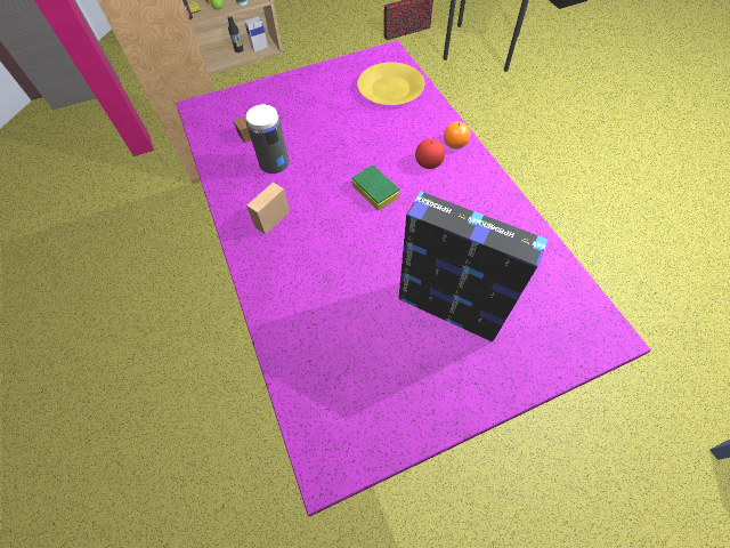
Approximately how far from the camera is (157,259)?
2.03 metres

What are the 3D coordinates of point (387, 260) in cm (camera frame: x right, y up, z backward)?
(4.9, 2.9, -96.1)

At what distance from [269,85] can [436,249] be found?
0.86 m

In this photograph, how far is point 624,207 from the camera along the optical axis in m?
2.12

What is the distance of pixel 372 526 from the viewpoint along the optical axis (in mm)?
1461

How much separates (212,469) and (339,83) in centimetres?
136.2

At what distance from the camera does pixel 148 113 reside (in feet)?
8.38

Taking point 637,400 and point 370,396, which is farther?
point 637,400

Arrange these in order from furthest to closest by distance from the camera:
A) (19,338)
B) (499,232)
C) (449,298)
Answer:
1. (19,338)
2. (449,298)
3. (499,232)

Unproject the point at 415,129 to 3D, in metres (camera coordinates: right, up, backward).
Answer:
(0.135, 0.385, -1.172)

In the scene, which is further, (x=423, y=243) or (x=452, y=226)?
(x=423, y=243)

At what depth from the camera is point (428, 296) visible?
0.84 m

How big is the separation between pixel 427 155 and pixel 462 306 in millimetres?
417

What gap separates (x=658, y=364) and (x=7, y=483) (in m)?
2.45

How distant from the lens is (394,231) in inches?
39.44

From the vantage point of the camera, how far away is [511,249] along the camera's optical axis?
24.94 inches

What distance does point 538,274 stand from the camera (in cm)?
93.4
